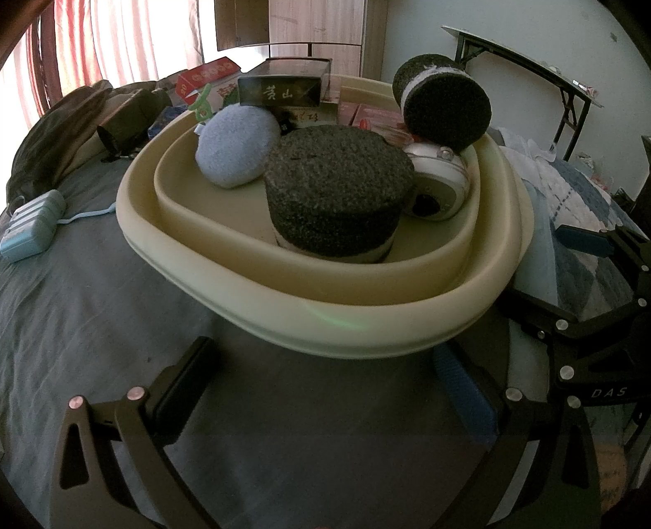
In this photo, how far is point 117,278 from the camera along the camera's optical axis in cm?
13.0

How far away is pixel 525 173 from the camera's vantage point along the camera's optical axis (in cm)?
17.0

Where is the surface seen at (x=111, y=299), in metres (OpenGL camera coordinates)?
(-0.139, -0.022, -0.120)

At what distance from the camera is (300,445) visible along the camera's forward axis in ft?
0.275

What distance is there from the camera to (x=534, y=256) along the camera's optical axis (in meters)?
0.126

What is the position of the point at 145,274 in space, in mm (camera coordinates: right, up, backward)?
(-116, -6, -133)

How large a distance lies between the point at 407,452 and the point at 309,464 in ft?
0.135

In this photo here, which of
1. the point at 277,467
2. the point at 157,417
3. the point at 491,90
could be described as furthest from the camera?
the point at 491,90

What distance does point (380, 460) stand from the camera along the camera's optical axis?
0.260 ft

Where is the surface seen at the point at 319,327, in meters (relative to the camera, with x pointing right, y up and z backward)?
(-0.002, -0.016, -0.064)

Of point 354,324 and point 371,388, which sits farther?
point 371,388

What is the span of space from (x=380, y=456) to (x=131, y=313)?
0.152 meters

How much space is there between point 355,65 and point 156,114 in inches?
70.37

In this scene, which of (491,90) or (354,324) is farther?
(491,90)

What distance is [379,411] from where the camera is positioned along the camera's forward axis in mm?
94

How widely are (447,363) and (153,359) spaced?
0.466 ft

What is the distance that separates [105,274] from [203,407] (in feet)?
0.408

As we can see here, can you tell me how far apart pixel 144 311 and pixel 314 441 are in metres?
0.115

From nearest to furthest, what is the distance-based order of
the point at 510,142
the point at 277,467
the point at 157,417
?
the point at 157,417 < the point at 277,467 < the point at 510,142

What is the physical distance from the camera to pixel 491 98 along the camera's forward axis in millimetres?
1208

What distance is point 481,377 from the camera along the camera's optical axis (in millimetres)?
76

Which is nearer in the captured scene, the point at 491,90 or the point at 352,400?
the point at 352,400

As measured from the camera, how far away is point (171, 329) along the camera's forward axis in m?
0.113
